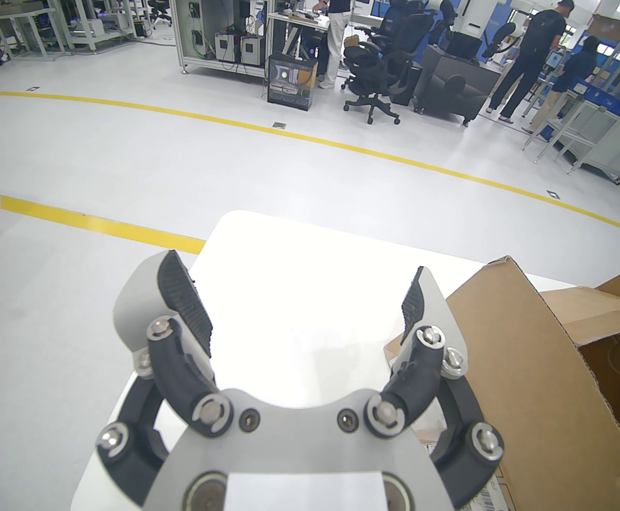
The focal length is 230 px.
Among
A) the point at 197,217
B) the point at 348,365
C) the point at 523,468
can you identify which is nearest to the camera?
the point at 523,468

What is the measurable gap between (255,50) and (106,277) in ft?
9.64

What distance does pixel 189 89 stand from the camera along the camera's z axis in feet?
8.12

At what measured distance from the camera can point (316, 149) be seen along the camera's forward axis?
203.9 cm

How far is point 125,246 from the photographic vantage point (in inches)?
47.03

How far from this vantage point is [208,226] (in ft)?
4.42

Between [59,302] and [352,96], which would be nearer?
[59,302]

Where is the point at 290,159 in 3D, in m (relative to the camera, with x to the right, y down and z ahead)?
(-0.096, -0.803, 1.878)

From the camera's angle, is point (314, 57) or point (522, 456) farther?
point (314, 57)

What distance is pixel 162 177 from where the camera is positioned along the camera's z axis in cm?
154.9

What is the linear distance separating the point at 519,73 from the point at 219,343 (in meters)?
5.07

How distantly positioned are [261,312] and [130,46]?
516.4cm

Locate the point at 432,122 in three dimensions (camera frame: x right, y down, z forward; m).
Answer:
(1.654, -1.736, 2.869)

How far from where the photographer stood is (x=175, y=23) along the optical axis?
2.42 meters

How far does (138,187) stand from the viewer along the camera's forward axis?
57.55 inches

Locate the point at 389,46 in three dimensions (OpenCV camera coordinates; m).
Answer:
(0.863, -2.112, 2.176)

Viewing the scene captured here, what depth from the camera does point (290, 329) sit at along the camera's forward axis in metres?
0.41

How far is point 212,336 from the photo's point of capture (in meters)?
0.39

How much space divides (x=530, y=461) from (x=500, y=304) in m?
0.14

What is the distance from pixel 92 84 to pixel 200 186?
2.28 m

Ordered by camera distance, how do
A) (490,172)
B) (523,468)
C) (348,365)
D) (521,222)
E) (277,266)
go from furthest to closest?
1. (490,172)
2. (521,222)
3. (277,266)
4. (348,365)
5. (523,468)

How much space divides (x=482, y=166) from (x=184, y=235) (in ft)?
9.44
